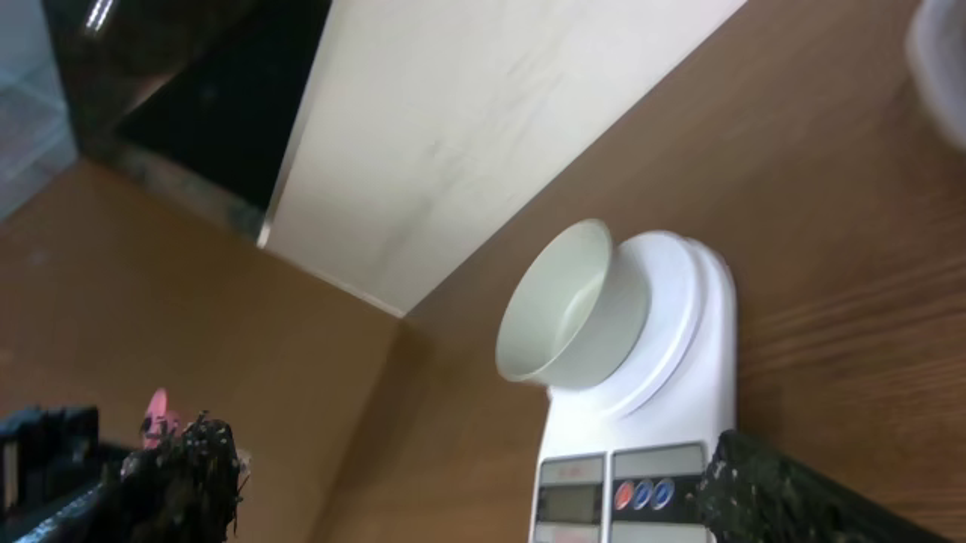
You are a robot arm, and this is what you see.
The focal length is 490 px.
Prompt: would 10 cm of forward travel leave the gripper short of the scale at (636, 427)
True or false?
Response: True

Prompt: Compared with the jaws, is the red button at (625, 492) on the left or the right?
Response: Right, I think.

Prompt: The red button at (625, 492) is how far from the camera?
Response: The red button at (625, 492) sits about 27.4 cm away.

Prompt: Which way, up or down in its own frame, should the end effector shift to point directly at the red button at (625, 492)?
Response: In the tool frame, the vertical direction toward the red button at (625, 492) is down.

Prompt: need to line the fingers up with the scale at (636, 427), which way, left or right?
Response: Pretty sure it's right.

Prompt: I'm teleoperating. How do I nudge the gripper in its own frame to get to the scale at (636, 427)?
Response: In the end effector's own frame, reaching the scale at (636, 427) takes a move of 9.2 cm right, 13.2 cm down and 15.3 cm forward.

